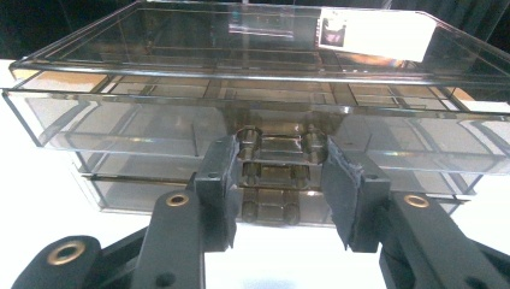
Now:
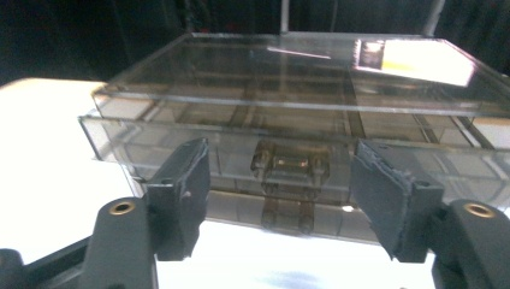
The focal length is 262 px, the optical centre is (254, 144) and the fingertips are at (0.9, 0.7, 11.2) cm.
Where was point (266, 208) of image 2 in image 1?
[246, 200]
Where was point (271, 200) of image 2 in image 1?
[250, 191]
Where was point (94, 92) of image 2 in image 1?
[15, 65]
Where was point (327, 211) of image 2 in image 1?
[313, 198]
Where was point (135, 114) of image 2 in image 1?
[89, 89]
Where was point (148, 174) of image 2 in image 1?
[105, 161]
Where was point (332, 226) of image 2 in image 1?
[319, 214]
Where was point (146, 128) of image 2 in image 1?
[103, 102]
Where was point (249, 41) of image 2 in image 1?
[209, 8]
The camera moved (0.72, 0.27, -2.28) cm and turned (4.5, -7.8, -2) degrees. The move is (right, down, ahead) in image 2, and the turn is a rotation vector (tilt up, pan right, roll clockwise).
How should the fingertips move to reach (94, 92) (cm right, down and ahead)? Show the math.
Same point in image 1: (15, 65)
Lens distortion: small
With the camera's turn undone = (15, 65) rotated by (-4.5, 7.8, 2) degrees = (79, 87)
Parallax in x = 79 - 94 = -15 px
Pixels from centre = 79 - 254 = -175 px
Depth = (focal length * move right - pixels from centre * move ahead) / parallax = (262 * 0.72 - (-175) * (-2.28)) / (-15) = (188.64 - 399) / (-15) = -210.36 / (-15) = 14.0 cm
Right of the camera = (x - centre x) * depth / focal length = (94 - 254) * 14.0 / 262 = -8.5 cm
Down from the camera = (y - centre y) * depth / focal length = (92 - 144) * 14.0 / 262 = -2.8 cm
Offset = (right, down, depth) - fingertips = (-8.5, -2.8, 14.0) - (0.9, 0.7, 11.2) = (-9.4, -3.5, 2.8) cm
Would closing now pinch that exact spot? no
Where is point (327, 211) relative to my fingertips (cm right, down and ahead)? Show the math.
Same point in image 1: (313, 198)
Lens distortion: small
With the camera's turn undone = (313, 198) rotated by (-4.5, 7.8, 2) degrees = (351, 225)
Parallax in x = 351 - 327 = 24 px
Pixels from centre = 351 - 254 = 97 px
Depth = (focal length * move right - pixels from centre * move ahead) / parallax = (262 * 0.72 - 97 * (-2.28)) / 24 = (188.64 - (-221.16)) / 24 = 409.8 / 24 = 17.1 cm
Right of the camera = (x - centre x) * depth / focal length = (327 - 254) * 17.1 / 262 = 4.8 cm
Down from the camera = (y - centre y) * depth / focal length = (211 - 144) * 17.1 / 262 = 4.4 cm
Offset = (right, down, depth) - fingertips = (4.8, 4.4, 17.1) - (0.9, 0.7, 11.2) = (3.9, 3.7, 5.9) cm
Would closing now pinch that exact spot? no
